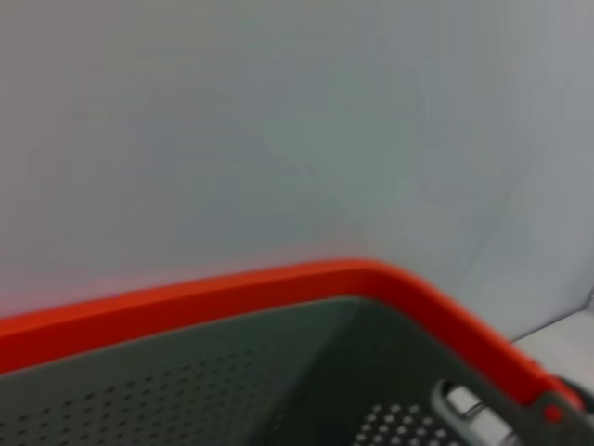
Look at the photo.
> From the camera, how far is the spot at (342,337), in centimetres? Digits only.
35.9
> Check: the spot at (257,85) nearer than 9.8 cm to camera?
Nope
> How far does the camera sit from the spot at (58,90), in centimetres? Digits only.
19.7
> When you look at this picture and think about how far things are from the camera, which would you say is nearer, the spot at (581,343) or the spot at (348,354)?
spot at (348,354)
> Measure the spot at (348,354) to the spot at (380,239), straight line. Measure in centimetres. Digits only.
7.7
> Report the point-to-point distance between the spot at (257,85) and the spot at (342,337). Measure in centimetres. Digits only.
18.2
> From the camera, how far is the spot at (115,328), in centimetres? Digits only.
25.2
